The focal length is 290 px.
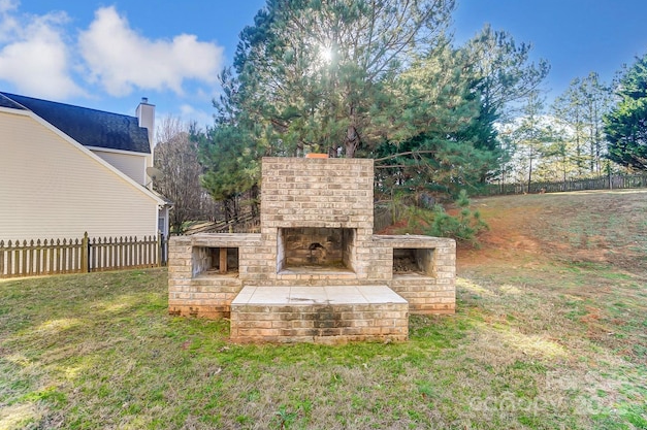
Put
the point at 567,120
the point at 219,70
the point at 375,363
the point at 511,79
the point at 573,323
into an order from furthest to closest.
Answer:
the point at 567,120 > the point at 511,79 > the point at 219,70 > the point at 573,323 > the point at 375,363

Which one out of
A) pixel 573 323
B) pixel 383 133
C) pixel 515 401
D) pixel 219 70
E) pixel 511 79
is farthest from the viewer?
pixel 511 79

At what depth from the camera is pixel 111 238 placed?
8984 millimetres

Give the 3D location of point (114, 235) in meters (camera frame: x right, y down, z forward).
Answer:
(-7.09, 0.69, 9.81)

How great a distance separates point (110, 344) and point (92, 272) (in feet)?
19.4

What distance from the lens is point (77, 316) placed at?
4.55 meters

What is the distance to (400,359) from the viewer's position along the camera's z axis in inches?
131

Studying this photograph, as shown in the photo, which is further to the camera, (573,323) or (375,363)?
(573,323)

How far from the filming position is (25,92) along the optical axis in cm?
1332

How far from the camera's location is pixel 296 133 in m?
8.93

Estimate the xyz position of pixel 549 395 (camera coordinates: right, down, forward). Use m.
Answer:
(2.08, 1.66, 2.71)

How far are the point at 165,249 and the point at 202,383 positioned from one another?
8042 millimetres

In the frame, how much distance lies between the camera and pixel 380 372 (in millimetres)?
3044

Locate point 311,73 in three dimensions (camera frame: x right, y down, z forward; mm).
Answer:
(-386, -4362, 8933)

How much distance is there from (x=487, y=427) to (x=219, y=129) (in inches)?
419

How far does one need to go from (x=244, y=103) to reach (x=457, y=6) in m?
7.90

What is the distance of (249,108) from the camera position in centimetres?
1000

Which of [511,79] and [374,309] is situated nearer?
[374,309]

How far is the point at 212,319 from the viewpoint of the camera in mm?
4499

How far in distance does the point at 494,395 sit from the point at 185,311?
4.18 m

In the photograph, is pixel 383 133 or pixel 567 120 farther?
pixel 567 120

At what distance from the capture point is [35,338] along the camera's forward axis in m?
3.71

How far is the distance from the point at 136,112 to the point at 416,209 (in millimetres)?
15125
